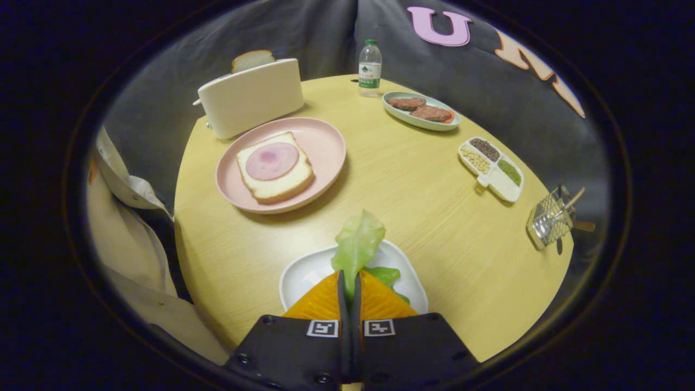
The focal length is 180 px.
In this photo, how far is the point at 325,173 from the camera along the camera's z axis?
9.43 inches

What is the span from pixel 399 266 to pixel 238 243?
0.200 m

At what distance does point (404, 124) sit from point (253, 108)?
0.324 m

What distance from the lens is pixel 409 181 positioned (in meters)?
0.257

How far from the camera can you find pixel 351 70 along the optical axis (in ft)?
2.225

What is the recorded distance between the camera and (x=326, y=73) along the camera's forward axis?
2.158 feet

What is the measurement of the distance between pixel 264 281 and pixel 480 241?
0.945 ft

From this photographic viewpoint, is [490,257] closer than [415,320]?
No

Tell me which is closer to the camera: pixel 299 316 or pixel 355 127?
pixel 299 316

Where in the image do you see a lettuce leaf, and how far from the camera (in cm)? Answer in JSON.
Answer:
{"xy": [359, 241], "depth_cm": 14.3}

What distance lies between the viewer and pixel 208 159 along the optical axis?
270 millimetres

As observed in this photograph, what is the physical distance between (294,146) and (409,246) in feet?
0.733

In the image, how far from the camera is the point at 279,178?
0.215 meters

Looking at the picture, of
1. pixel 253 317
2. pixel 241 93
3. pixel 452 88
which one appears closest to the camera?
pixel 253 317

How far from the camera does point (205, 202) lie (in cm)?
21.7

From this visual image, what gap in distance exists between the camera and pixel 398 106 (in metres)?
0.363

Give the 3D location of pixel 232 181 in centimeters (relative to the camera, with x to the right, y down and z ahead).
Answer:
(-17.8, -3.6, 22.2)

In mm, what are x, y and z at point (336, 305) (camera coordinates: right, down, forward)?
(-9, 70, 89)
